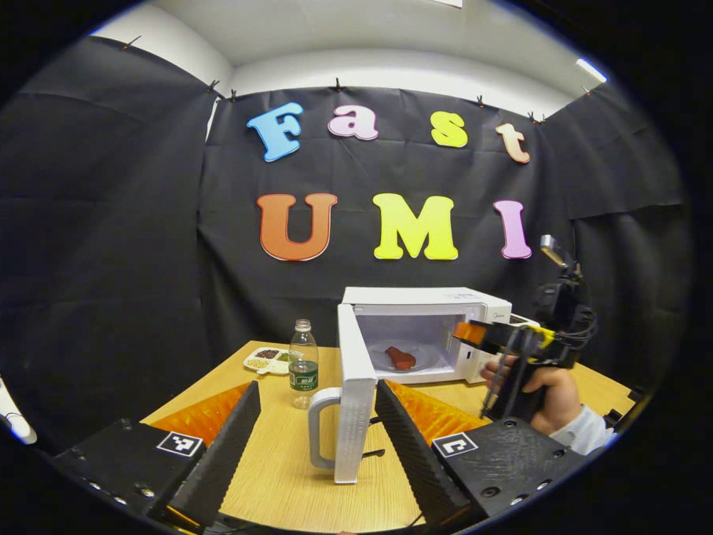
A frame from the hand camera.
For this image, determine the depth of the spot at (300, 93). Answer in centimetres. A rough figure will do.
93

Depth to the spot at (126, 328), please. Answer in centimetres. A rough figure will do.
49

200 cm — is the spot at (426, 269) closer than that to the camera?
Yes

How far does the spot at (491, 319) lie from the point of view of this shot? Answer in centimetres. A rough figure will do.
49

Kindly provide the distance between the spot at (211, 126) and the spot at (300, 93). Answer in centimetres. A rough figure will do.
47

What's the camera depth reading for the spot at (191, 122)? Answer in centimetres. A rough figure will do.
70

